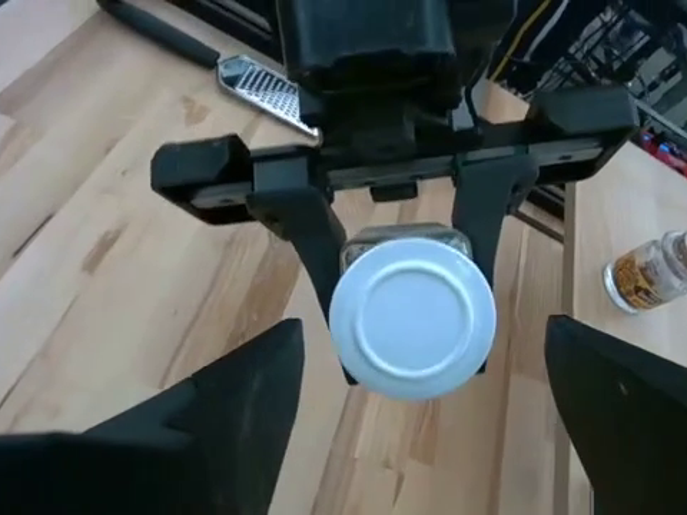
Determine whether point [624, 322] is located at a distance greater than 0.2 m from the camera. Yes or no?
yes

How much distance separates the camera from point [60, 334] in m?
0.319 m

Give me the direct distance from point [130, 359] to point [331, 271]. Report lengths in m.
0.212 m

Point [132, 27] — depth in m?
0.457 m

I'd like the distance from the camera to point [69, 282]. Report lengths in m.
0.335 m

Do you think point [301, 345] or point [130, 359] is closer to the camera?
point [301, 345]

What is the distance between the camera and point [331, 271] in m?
0.178 m

